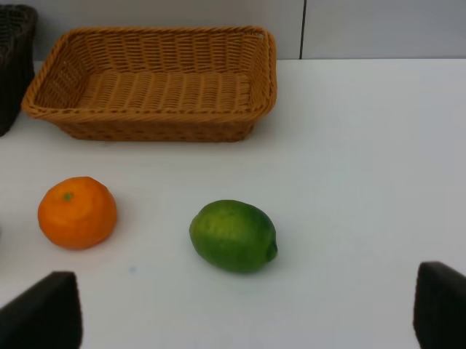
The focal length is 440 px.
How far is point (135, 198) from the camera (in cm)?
49.6
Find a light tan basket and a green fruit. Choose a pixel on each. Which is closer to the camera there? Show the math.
Light tan basket: at (153, 83), depth ≈ 63.3 cm
Green fruit: at (234, 235), depth ≈ 38.5 cm
Depths: 38.5 < 63.3
Closer: green fruit
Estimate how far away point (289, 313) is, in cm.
39.3
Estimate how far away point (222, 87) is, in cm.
61.7
